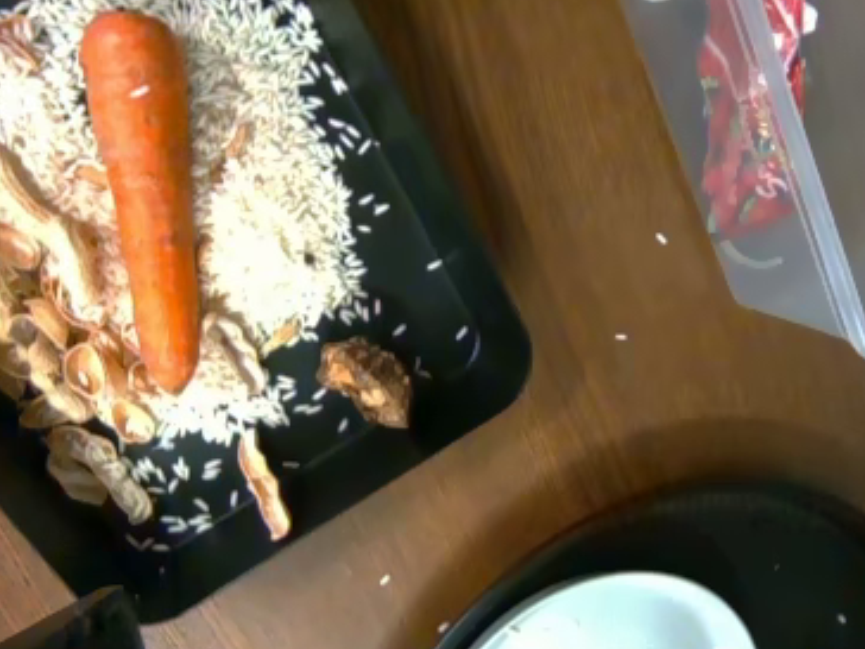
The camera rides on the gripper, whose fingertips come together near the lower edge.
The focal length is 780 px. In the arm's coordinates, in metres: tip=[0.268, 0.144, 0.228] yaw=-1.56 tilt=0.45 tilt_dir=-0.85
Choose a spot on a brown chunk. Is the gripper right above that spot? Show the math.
Brown chunk: pixel (364, 376)
Going straight down, the gripper lands at: (320, 345)
Error right in the image ≈ 0.015 m
Error up in the image ≈ -0.011 m
Image right, in the arm's axes = (cos(yaw), sin(yaw)) = (cos(-1.56), sin(-1.56)) = (0.011, -1.000)
Image up, in the arm's axes = (-sin(yaw), cos(yaw)) = (1.000, 0.011)
Move = error right * image right + error up * image up = 0.015 * (0.011, -1.000) + (-0.011) * (1.000, 0.011) = (-0.011, -0.015) m
Goal = tip + move = (0.268, 0.144) + (-0.011, -0.015) = (0.257, 0.129) m
Distance to move = sqrt((-0.011)^2 + (-0.015)^2) = 0.019 m
Lined up (within 0.02 m)? 0.019 < 0.02, so yes
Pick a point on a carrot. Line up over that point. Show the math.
Carrot: pixel (148, 174)
Going straight down, the gripper lands at: (320, 345)
Error right in the image ≈ -0.057 m
Error up in the image ≈ 0.065 m
Image right, in the arm's axes = (cos(yaw), sin(yaw)) = (cos(-1.56), sin(-1.56)) = (0.011, -1.000)
Image up, in the arm's axes = (-sin(yaw), cos(yaw)) = (1.000, 0.011)
Move = error right * image right + error up * image up = -0.057 * (0.011, -1.000) + 0.065 * (1.000, 0.011) = (0.064, 0.058) m
Goal = tip + move = (0.268, 0.144) + (0.064, 0.058) = (0.332, 0.202) m
Distance to move = sqrt(0.064^2 + 0.058^2) = 0.086 m
Lined up before the move (within 0.02 m)? 0.086 >= 0.02, so no
